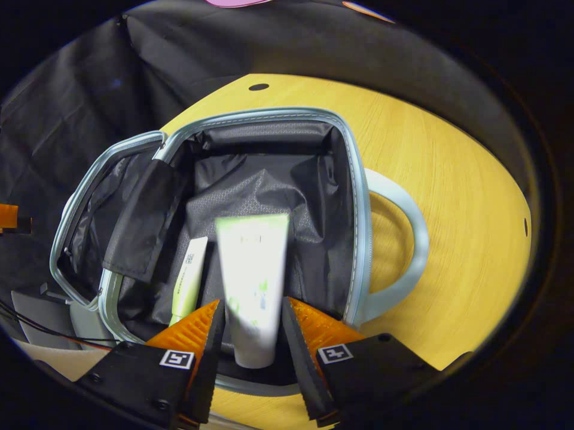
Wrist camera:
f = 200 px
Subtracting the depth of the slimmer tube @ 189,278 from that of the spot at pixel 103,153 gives fifty-four millimetres.
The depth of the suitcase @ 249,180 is two hundred twenty-nine millimetres.
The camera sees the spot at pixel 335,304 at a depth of one hundred twenty-nine millimetres.
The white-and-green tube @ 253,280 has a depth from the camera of one hundred twenty-three millimetres.
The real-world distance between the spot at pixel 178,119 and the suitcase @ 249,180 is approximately three hundred eighty-two millimetres.
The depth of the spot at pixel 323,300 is one hundred forty-eight millimetres.
